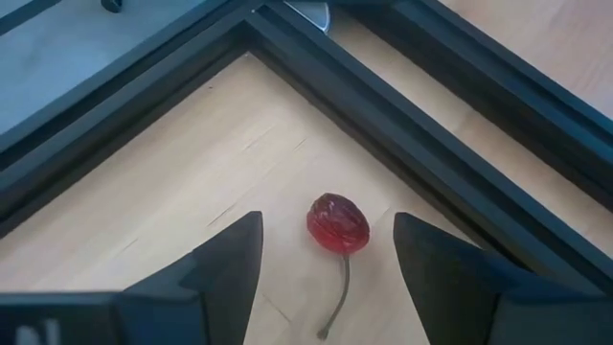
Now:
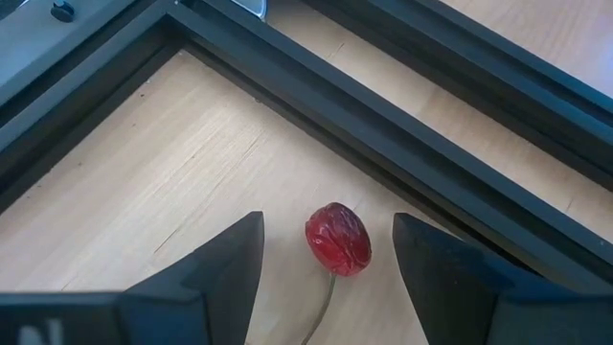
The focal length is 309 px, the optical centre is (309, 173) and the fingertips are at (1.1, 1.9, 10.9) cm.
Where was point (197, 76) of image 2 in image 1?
[260, 75]
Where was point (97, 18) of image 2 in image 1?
[184, 19]
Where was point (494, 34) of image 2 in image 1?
[519, 59]
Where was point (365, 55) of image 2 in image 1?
[412, 75]
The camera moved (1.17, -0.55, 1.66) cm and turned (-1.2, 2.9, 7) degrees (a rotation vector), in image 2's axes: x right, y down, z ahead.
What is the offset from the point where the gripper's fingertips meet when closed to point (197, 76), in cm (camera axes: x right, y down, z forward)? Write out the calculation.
Match in image 1: (260, 75)
Lens distortion: small
With the camera's turn undone = (260, 75) rotated by (1.2, -2.9, -7) degrees = (231, 75)
Disparity in x = 231 - 197 = 34 px
Pixels from centre = 231 - 309 = -78 px
Depth = (focal length × move right - pixels from centre × move ahead) / disparity = (309 × 1.17 - (-78) × 1.66) / 34 = (361.53 - (-129.48)) / 34 = 491.01 / 34 = 14.4 cm
Right of the camera = (x - centre x) × depth / focal length = (197 - 309) × 14.4 / 309 = -5.2 cm
Down from the camera = (y - centre y) × depth / focal length = (76 - 173) × 14.4 / 309 = -4.5 cm
From the fingertips = (right, down, depth) - fingertips = (-5.2, -4.5, 14.4) - (1.1, 1.9, 10.9) = (-6.3, -6.4, 3.5) cm
Between the fingers? no
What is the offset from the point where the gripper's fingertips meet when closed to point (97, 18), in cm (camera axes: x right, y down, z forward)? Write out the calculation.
Match in image 1: (184, 19)
Lens distortion: small
With the camera's turn undone = (184, 19) rotated by (1.2, -2.9, -7) degrees = (145, 25)
Disparity in x = 145 - 97 = 48 px
Pixels from centre = 145 - 309 = -164 px
Depth = (focal length × move right - pixels from centre × move ahead) / disparity = (309 × 1.17 - (-164) × 1.66) / 48 = (361.53 - (-272.24)) / 48 = 633.77 / 48 = 13.2 cm
Right of the camera ≈ -9.2 cm
Down from the camera ≈ -6.7 cm
From the fingertips = (right, down, depth) - fingertips = (-9.2, -6.7, 13.2) - (1.1, 1.9, 10.9) = (-10.3, -8.6, 2.3) cm
Between the fingers? no
